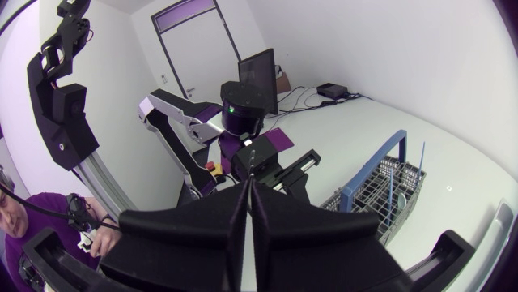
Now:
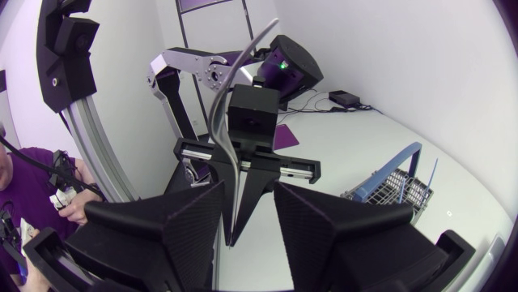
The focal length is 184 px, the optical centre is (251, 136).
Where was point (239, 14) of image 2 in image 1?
[217, 24]
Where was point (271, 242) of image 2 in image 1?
hidden
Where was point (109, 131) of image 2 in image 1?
[112, 163]
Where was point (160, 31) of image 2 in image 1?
[143, 55]
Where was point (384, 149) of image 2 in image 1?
[376, 135]
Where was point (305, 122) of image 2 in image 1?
[298, 121]
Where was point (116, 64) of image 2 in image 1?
[107, 96]
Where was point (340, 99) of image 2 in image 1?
[328, 92]
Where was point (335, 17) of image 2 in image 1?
[309, 12]
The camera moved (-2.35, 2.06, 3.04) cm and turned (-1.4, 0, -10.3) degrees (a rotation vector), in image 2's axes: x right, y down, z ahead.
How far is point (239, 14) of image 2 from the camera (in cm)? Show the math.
Match in image 1: (217, 24)
Lens distortion: too large to triangulate
Depth by eye ~ 238.1 cm
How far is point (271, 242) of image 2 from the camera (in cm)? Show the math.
Match in image 1: hidden, so can't triangulate
Depth by eye ~ 38.0 cm
